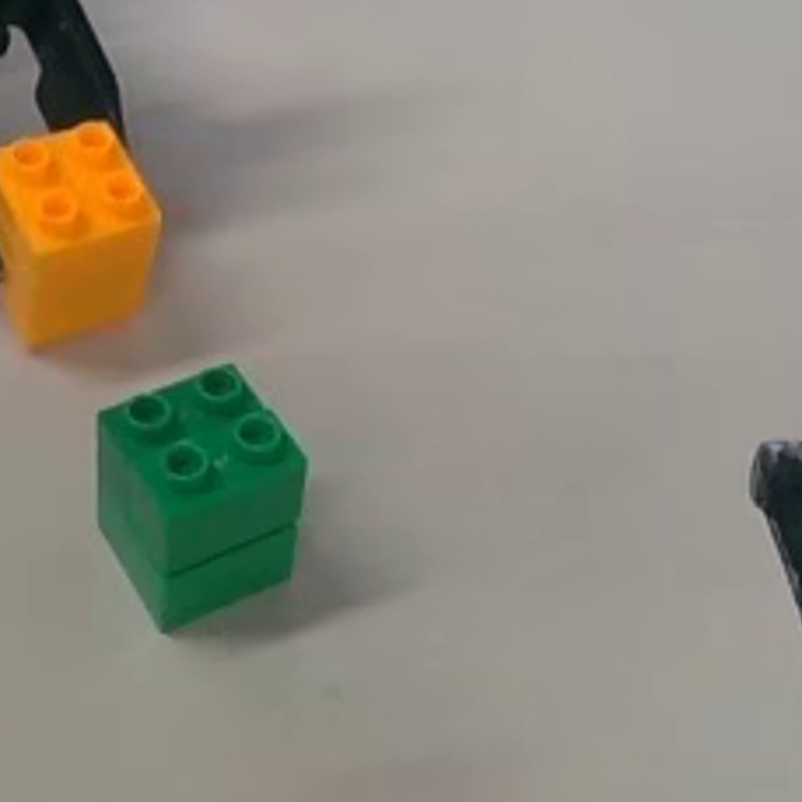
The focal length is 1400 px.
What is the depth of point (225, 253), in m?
0.35
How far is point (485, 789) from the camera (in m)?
0.26
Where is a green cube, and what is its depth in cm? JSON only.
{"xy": [201, 474], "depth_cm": 25.3}
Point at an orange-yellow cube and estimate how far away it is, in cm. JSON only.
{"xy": [68, 201], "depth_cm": 30.1}
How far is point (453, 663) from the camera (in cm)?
27.5
